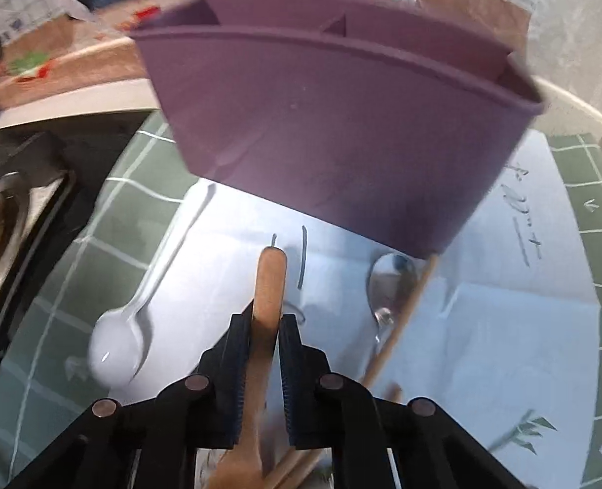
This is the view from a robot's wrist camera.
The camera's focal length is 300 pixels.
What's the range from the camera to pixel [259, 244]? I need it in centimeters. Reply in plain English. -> Close to 16.4 cm.
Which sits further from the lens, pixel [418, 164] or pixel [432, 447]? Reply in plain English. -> Looks like pixel [418, 164].
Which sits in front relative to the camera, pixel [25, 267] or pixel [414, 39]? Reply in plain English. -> Pixel [414, 39] is nearer.
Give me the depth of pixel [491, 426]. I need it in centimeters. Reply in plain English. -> About 11.2 cm.
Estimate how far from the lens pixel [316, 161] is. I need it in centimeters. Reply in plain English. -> It's 13.4 cm away.
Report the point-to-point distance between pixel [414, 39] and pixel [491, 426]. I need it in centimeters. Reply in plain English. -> The distance is about 20.0 cm.
